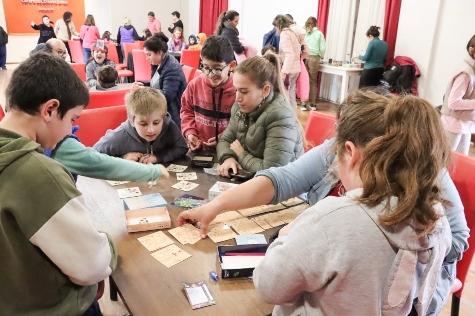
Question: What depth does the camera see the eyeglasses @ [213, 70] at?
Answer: About 2.40 m.

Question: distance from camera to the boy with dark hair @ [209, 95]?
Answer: About 2.49 m.

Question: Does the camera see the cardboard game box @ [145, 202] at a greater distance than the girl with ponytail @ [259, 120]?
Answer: No.

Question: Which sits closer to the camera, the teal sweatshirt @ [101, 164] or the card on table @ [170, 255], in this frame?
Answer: The card on table.

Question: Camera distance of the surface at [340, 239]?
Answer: About 1.16 m.

